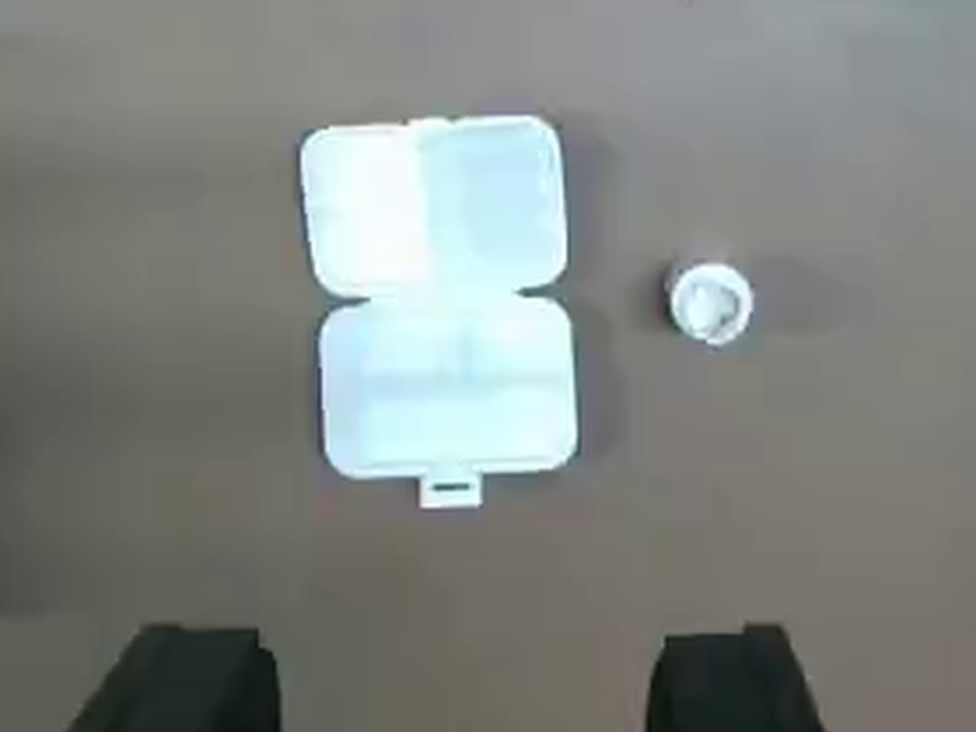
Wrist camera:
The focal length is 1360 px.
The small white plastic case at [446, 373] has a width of 3.9 inches.
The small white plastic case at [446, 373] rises 1.0 inches from the table.
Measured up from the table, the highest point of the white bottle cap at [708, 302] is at 1.3 inches.
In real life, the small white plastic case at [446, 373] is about 6.4 inches long.
